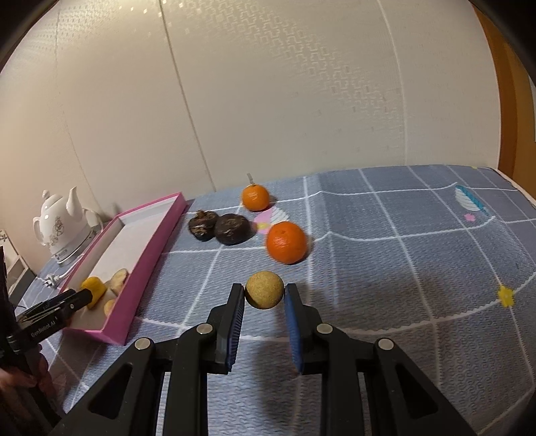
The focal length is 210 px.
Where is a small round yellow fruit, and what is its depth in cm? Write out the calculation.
Pixel: (265, 286)
Opposite edges: (245, 286), (283, 293)
Span in pixels = √((283 − 245)² + (293 − 286)²) = 39 px
True span ≈ 2.2 cm
Distance from the camera = focal length × true span ÷ span in pixels = 210 × 2.2 ÷ 39 = 11.8 cm
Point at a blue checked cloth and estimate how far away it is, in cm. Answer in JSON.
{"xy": [401, 264], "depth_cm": 15.8}
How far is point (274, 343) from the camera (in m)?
0.134
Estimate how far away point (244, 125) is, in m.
0.324
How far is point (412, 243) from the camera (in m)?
0.171
